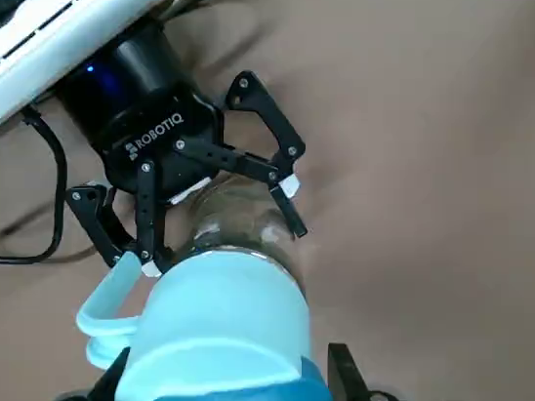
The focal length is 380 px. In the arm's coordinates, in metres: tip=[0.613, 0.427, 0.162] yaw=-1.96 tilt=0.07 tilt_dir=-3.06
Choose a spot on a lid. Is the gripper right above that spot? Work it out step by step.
Lid: pixel (214, 362)
Going straight down, the gripper lands at: (239, 353)
Gap right in the image ≈ -0.006 m
Gap up in the image ≈ 0.025 m (measured parallel to the ground, though from here the point appears below the landing spot)
Image right, in the arm's axes = (cos(yaw), sin(yaw)) = (cos(-1.96), sin(-1.96)) = (-0.379, -0.925)
Image up, in the arm's axes = (-sin(yaw), cos(yaw)) = (0.925, -0.379)
Move = gap right · image right + gap up · image up = -0.006 · (-0.379, -0.925) + 0.025 · (0.925, -0.379) = (0.025, -0.004) m
Goal = tip + move = (0.613, 0.427) + (0.025, -0.004) = (0.638, 0.423) m
Length of the move = √(0.025² + (-0.004)²) = 0.025 m
Lined up (within 0.02 m)? 0.025 ≥ 0.02, so no
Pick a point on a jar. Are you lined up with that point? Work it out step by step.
Jar: pixel (245, 224)
Going straight down, the gripper lands at: (239, 353)
Gap right in the image ≈ 0.002 m
Gap up in the image ≈ 0.045 m
Image right, in the arm's axes = (cos(yaw), sin(yaw)) = (cos(-1.96), sin(-1.96)) = (-0.379, -0.925)
Image up, in the arm's axes = (-sin(yaw), cos(yaw)) = (0.925, -0.379)
Move = gap right · image right + gap up · image up = 0.002 · (-0.379, -0.925) + 0.045 · (0.925, -0.379) = (0.041, -0.019) m
Goal = tip + move = (0.613, 0.427) + (0.041, -0.019) = (0.654, 0.408) m
Length of the move = √(0.041² + (-0.019)²) = 0.045 m
Lined up (within 0.02 m)? 0.045 ≥ 0.02, so no
